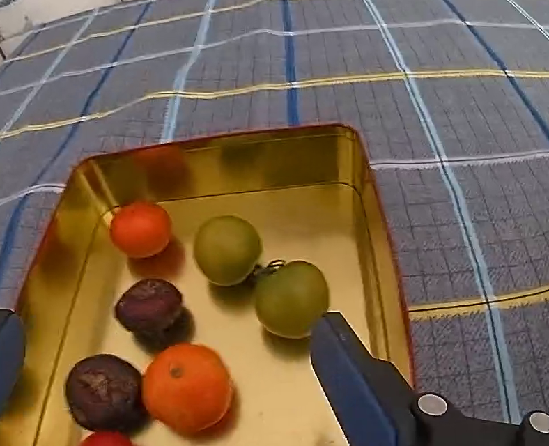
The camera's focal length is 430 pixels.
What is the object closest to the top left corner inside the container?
It's a small, round red-orange fruit that looks like a tomato.
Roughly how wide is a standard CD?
About 12 centimetres.
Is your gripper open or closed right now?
It's open.
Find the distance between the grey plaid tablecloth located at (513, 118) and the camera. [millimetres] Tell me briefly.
From the lens, the grey plaid tablecloth located at (513, 118) is about 302 millimeters away.
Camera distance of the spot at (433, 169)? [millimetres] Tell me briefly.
In this image, the depth of the spot at (433, 169) is roughly 277 millimeters.
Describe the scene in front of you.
A shiny gold-coloured tin with a red rim sits on a checked cloth with blue, white and yellow lines. Inside it are several small round items that look like fruit or vegetables, in green, orange, red and dark purple. Parts of my gripper show at the left and right edges of the view.
